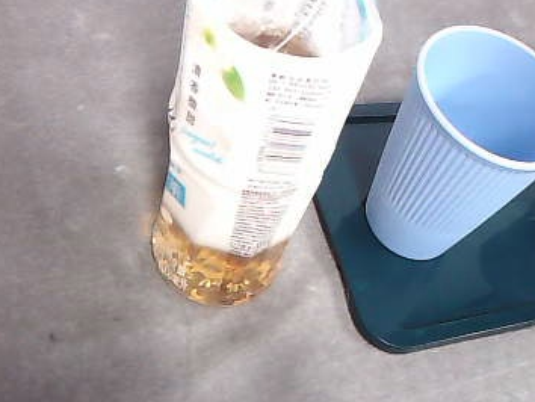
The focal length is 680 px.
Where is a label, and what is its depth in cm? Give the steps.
Pixel: (256, 115)
Edges: (170, 102), (333, 148)
Span in the image = sqrt((333 - 170)**2 + (148 - 102)**2) = 169 px
Real span ~ 6.0 cm
Distance from the camera = focal length * real span / span in the image = 680 * 6.0 / 169 = 24.1 cm
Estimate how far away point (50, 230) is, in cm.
33.1
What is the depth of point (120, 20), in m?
0.401
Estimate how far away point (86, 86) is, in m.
0.373
